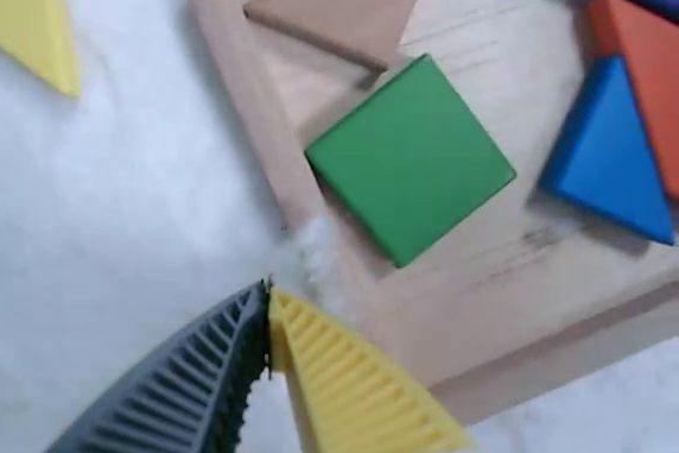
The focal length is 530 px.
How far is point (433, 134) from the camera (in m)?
0.122
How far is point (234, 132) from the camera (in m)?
0.129
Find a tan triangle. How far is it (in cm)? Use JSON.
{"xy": [353, 5], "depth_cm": 12.2}
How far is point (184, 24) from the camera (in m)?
0.126
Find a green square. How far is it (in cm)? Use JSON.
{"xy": [412, 157], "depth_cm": 12.3}
